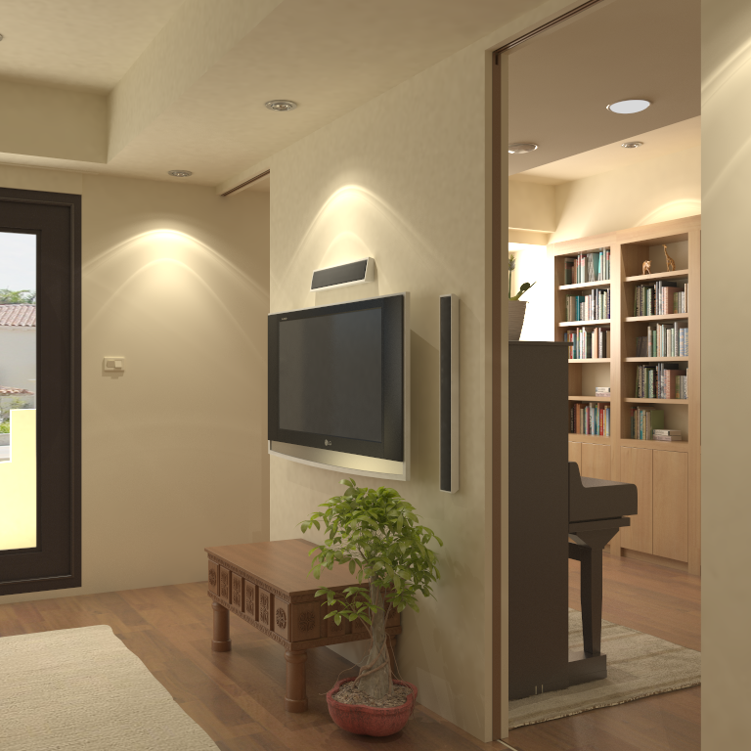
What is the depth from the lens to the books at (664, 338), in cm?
636.8
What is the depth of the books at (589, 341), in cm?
701.4
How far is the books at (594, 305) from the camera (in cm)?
693.8
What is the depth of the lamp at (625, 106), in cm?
400.6
